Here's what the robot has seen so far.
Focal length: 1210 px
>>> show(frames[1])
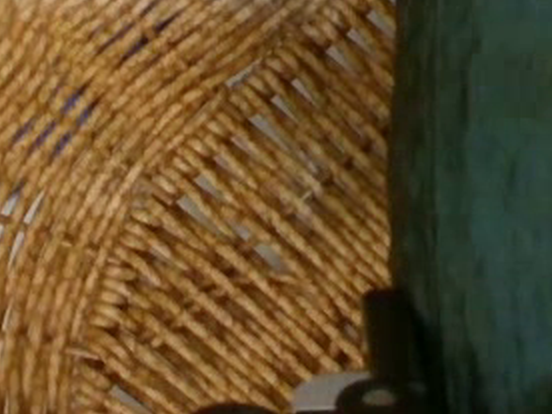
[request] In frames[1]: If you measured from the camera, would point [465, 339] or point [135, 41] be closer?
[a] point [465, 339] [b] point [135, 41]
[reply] a
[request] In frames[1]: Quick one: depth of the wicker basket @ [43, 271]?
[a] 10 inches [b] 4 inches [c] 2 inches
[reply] a
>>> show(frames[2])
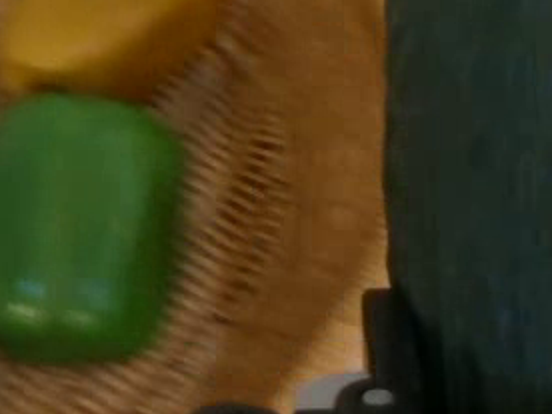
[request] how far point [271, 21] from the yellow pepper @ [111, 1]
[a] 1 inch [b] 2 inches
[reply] b
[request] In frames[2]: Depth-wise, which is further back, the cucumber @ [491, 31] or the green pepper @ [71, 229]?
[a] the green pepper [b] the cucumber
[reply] a
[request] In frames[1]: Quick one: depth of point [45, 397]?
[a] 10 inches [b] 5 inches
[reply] a
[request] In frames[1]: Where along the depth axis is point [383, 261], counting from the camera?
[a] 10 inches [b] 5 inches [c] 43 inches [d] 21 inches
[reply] a
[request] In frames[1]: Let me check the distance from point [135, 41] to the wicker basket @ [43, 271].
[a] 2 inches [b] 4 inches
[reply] a
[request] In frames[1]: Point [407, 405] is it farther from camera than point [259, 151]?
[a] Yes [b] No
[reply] b
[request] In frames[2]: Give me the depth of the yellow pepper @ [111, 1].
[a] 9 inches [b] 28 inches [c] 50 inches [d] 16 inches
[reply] d
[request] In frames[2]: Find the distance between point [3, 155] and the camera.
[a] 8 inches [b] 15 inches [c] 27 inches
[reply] b
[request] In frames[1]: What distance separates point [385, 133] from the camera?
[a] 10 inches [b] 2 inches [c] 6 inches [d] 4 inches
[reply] a
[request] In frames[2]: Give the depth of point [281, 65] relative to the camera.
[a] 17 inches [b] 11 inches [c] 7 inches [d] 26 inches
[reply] a
